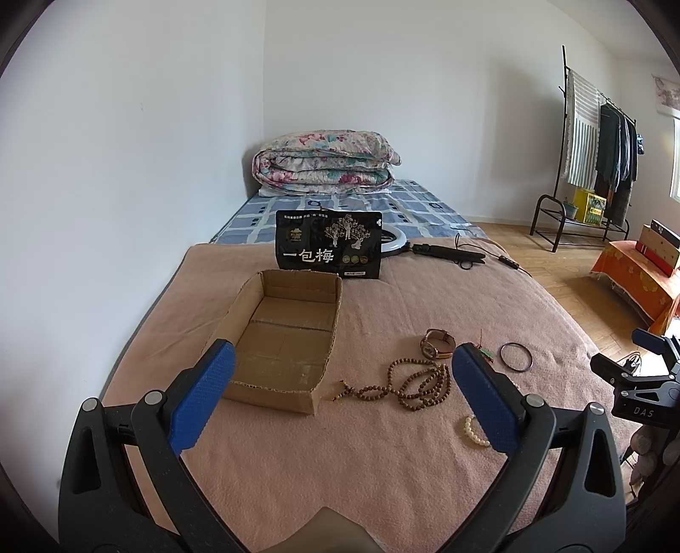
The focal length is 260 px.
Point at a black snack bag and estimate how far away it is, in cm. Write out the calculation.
Position in the image: (327, 240)
Opposite edges: (275, 241), (381, 245)
Size in the image = sqrt((381 - 275)^2 + (245 - 241)^2) = 106 px
Real size: about 23.4 cm
Depth = focal length * real size / size in the image = 260 * 23.4 / 106 = 57.4 cm
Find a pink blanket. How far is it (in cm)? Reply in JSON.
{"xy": [402, 473], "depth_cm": 23.2}
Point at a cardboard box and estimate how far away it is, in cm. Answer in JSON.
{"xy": [279, 323], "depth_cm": 45.4}
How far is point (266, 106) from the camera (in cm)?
143.3
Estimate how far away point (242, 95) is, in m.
1.03
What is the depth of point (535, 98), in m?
1.39
